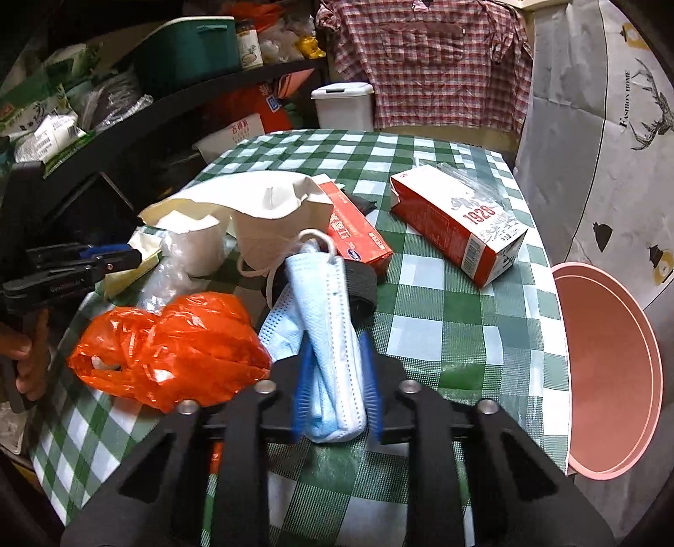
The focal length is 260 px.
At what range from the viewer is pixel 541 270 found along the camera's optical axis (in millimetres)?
171

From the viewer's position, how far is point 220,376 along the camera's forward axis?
98 millimetres

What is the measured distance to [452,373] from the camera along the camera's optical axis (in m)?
0.131

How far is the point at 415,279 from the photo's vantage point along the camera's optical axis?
18.1 cm

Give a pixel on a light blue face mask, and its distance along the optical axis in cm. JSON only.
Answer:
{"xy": [333, 320], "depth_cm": 10.9}

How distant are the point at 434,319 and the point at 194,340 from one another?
13.8cm

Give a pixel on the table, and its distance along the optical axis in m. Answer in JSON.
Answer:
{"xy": [464, 328], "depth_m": 0.149}

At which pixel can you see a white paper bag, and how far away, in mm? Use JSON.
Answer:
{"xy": [261, 206], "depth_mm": 110}

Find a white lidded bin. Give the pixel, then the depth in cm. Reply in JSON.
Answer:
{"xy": [343, 105], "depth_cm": 73.3}

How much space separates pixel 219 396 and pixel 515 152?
1277 mm

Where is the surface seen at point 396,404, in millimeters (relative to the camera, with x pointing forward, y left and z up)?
(71, -18, -40)

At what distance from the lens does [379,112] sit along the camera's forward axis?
835 millimetres

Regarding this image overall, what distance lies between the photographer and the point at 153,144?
0.394 meters

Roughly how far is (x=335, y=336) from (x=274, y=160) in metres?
0.332

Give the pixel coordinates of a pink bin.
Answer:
[611,370]

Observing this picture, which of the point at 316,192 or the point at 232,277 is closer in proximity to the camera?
the point at 316,192

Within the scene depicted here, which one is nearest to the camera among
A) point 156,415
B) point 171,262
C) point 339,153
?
point 156,415

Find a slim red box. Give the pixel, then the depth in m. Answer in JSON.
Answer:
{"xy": [358, 227], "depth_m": 0.182}

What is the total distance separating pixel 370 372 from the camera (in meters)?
0.090

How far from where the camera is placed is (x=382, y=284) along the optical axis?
0.181m

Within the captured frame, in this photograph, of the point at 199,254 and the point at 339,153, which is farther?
the point at 339,153

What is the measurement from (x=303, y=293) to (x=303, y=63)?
2.863 ft

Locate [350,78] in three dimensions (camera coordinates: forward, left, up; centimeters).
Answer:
(81.6, -5.5, 79.6)
